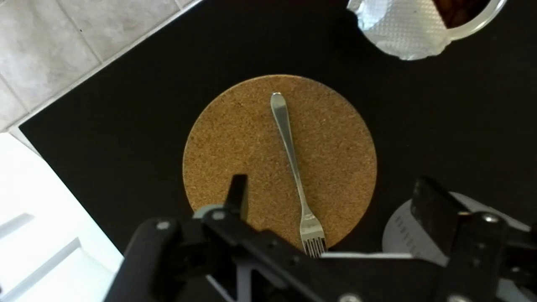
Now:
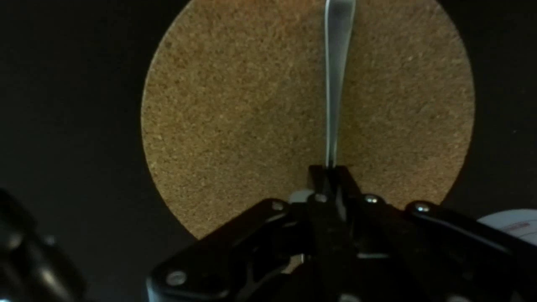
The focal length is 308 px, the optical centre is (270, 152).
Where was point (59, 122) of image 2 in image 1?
[140, 188]
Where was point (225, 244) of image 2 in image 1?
on the gripper
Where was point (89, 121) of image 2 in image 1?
[155, 185]
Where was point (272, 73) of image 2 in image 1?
[249, 142]
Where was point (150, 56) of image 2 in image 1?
[184, 145]
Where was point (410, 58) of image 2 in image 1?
[324, 119]
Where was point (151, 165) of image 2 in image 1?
[192, 204]
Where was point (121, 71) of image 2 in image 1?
[169, 155]
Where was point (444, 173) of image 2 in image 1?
[367, 180]
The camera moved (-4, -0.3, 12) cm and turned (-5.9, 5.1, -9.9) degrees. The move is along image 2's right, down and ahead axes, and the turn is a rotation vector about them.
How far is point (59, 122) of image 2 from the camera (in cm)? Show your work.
Same point in image 1: (140, 188)
Lens distortion: small
Without the rotation = (140, 188) rotated by (5.9, -5.1, 9.9) degrees = (105, 131)
Shift in x = 105 - 59 = 46 px
Pixels from centre = 105 - 270 = -165 px
Depth = (focal length · move right - pixels from centre · move ahead) / shift = (308 · (-4) - (-165) · 12) / 46 = (-1232 - (-1980)) / 46 = 748 / 46 = 16.3 cm
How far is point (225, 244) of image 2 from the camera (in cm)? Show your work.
Same point in image 1: it moves with the camera, so can't triangulate
Depth by eye ≈ 9.7 cm
